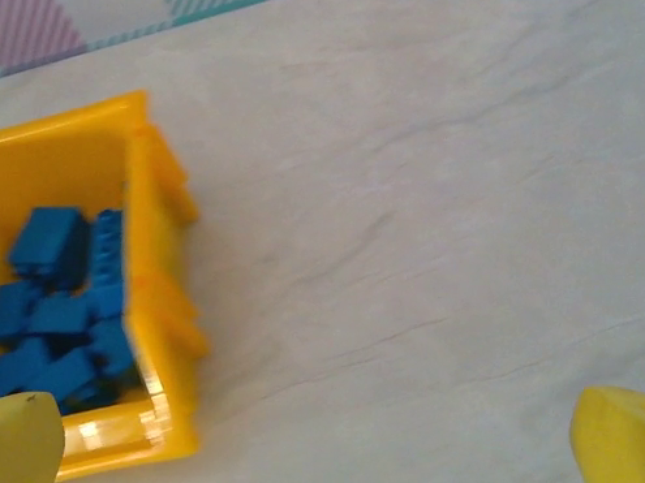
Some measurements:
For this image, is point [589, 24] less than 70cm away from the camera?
yes
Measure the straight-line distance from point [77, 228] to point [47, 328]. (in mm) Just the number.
68
